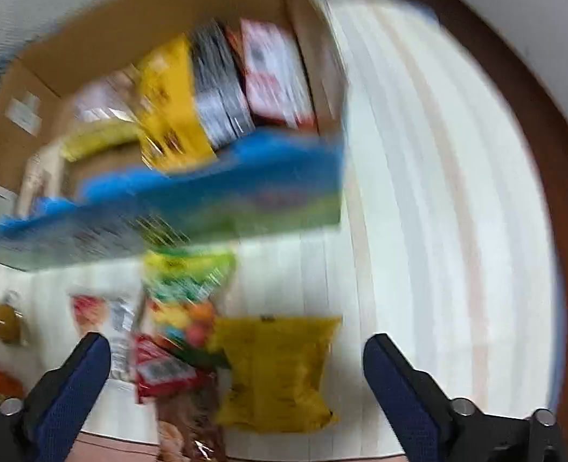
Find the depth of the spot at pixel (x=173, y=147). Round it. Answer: The spot at pixel (x=173, y=147) sits about 25 centimeters away.
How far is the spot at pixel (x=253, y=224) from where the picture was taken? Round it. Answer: Depth: 21 centimeters.
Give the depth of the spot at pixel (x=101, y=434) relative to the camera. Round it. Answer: 22 centimeters, roughly.
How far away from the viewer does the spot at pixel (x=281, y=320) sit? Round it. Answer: Roughly 21 centimeters from the viewpoint.
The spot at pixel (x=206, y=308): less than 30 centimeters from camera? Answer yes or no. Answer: Yes
